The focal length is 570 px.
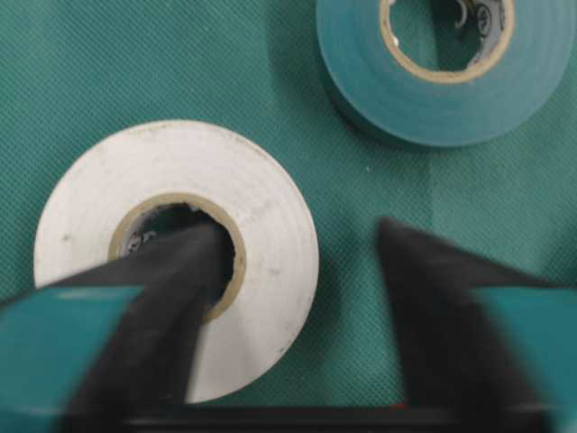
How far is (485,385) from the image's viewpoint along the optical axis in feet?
0.291

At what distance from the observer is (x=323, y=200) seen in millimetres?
172

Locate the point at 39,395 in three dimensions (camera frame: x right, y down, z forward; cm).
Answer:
(-3.8, 2.9, 8.9)

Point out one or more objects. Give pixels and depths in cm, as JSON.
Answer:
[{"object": "white tape", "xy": [280, 244], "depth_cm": 15.3}]

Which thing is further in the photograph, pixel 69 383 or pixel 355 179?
pixel 355 179

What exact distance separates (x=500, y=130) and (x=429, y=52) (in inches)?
1.35

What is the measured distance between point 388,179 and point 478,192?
28 millimetres

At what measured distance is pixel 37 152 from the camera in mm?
170

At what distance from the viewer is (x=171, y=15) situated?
172 mm

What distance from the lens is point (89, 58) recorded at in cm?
17.1

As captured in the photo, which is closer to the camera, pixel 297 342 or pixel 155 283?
pixel 155 283

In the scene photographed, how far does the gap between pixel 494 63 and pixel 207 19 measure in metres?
0.083

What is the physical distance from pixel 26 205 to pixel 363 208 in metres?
0.100

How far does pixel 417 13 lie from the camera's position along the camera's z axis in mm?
173

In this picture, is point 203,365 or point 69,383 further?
point 203,365

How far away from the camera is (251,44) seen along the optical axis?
17.2 centimetres

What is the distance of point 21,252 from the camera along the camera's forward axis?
16.9 centimetres

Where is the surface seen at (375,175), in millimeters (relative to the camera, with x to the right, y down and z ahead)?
(29, -11, 172)
